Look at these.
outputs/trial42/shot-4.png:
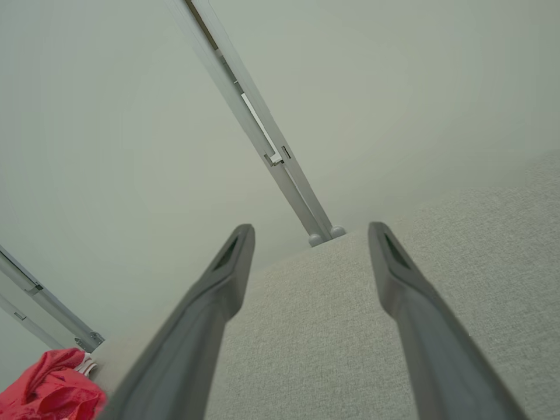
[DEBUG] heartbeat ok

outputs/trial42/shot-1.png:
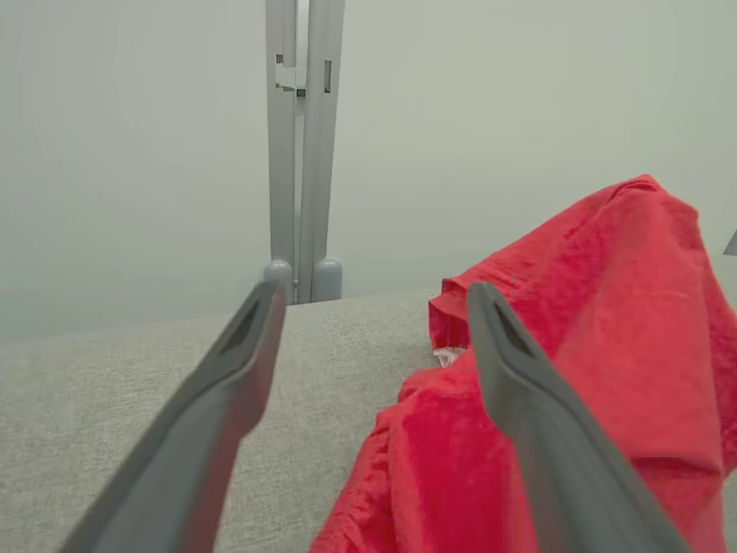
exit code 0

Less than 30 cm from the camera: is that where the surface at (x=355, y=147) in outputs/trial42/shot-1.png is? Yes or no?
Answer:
No
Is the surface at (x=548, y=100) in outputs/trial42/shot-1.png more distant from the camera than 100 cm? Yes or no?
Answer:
No
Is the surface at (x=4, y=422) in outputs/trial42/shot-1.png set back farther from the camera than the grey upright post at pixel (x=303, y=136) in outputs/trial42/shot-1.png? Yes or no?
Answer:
No
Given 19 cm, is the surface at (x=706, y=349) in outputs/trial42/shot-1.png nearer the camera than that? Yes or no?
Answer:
Yes
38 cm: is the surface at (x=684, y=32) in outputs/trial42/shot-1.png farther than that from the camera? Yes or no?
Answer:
Yes
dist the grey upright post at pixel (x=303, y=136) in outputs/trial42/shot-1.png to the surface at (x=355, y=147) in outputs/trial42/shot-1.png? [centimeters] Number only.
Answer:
6.8
